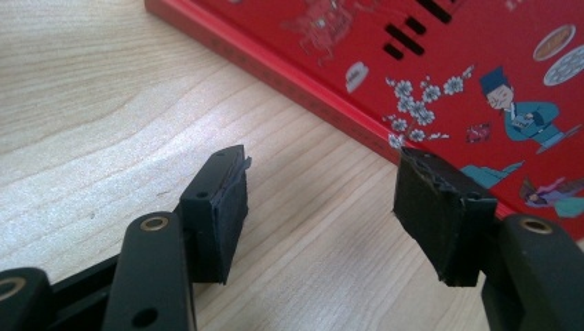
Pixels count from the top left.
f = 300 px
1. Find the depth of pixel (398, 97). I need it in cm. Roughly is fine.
Depth: 13 cm.
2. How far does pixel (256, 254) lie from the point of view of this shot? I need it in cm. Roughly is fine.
Looks like 10 cm.
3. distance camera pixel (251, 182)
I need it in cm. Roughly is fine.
Looks like 11 cm.
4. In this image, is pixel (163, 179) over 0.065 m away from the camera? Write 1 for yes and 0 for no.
1
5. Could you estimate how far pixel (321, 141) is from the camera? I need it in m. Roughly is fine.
Around 0.13 m.
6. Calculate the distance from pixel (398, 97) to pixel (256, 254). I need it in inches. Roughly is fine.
They're about 3 in apart.
